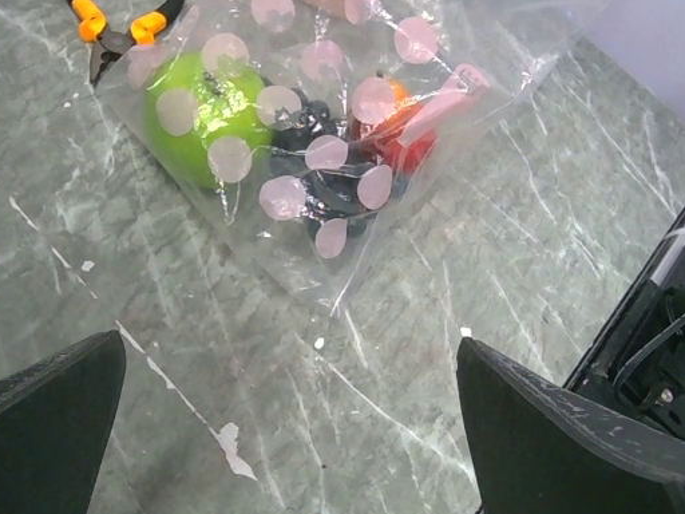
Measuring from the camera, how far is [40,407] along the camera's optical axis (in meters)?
0.100

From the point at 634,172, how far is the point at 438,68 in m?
0.323

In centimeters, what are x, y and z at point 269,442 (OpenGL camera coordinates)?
(-4.0, -10.1, -31.0)

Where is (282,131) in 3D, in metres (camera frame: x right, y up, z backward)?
(-0.033, 0.069, -0.320)

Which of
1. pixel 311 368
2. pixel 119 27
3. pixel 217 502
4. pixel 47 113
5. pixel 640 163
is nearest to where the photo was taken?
pixel 217 502

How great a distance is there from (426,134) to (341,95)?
0.053 m

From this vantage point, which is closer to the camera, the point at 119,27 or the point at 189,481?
the point at 189,481

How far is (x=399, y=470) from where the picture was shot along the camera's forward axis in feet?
1.077

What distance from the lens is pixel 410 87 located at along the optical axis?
0.329 m

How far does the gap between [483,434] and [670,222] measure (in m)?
0.501

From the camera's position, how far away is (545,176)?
1.677 feet

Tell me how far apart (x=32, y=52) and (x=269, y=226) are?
8.65 inches

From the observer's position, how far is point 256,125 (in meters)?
0.317

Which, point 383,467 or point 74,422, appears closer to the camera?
point 74,422

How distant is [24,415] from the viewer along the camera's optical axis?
0.310ft

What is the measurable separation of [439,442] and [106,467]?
0.189 metres

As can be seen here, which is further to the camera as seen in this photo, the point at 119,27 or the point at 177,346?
the point at 119,27

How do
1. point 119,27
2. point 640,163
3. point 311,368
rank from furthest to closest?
point 640,163, point 119,27, point 311,368

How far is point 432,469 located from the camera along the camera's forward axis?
0.336 meters

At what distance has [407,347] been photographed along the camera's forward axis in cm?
37.2

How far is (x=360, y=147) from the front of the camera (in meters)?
0.326

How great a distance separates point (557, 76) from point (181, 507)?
529 millimetres

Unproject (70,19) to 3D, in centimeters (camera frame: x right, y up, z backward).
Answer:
(-19.7, 17.1, -41.1)
